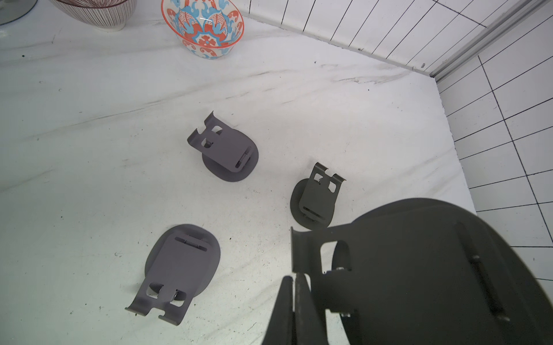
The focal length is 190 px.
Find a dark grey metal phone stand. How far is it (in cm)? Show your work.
Location: (229, 151)
Edges: (207, 169), (239, 131)
Apparent size = sqrt((239 - 207)^2 + (169 - 131)^2) = 50 px
Real size ≈ 7.2 cm
Distance from the camera = focal length * real size / apparent size = 190 * 7.2 / 50 = 27.4 cm
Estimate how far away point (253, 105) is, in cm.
35.0
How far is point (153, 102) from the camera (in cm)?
29.2
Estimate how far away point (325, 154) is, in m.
0.374
